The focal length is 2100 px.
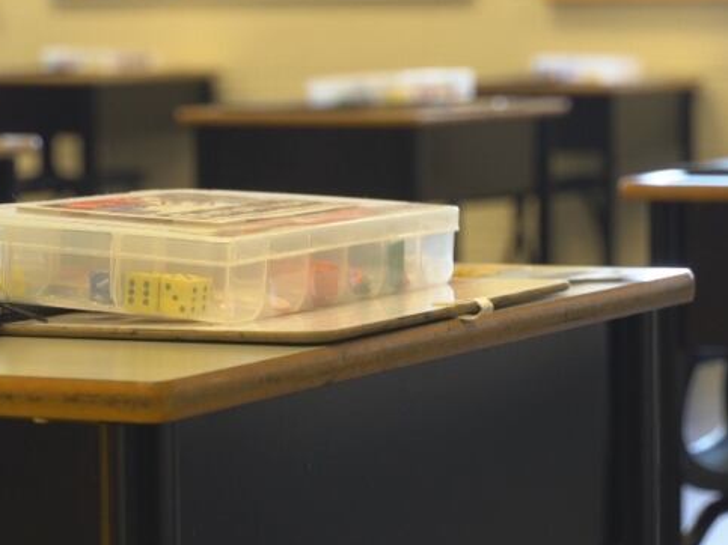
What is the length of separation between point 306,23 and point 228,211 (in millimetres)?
5262

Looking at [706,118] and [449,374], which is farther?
[706,118]

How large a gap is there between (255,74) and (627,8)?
1289 mm

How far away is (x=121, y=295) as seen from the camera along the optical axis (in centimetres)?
129

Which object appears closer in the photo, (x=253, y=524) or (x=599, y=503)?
(x=253, y=524)

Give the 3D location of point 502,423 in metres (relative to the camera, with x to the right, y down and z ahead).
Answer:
(0.10, 0.11, 1.46)

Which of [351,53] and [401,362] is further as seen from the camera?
[351,53]

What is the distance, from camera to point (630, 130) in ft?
18.1

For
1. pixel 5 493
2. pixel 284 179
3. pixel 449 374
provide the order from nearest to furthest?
pixel 5 493 < pixel 449 374 < pixel 284 179

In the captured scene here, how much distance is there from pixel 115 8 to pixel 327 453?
5723 mm

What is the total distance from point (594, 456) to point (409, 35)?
489cm

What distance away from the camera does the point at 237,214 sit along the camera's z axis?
4.42ft

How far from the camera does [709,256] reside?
2.41 m

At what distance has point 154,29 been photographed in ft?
22.4

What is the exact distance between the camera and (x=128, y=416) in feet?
3.50

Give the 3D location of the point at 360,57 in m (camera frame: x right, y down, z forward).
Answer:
(-0.01, -0.66, 6.48)

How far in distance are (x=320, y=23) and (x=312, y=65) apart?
0.14m

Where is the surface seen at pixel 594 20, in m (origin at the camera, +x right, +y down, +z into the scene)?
(0.67, -0.74, 6.11)

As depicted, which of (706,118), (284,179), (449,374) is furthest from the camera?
(706,118)

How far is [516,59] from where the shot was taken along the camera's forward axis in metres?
6.25

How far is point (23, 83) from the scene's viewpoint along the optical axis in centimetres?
592

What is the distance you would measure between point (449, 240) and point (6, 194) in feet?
6.38

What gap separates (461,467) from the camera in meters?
1.43
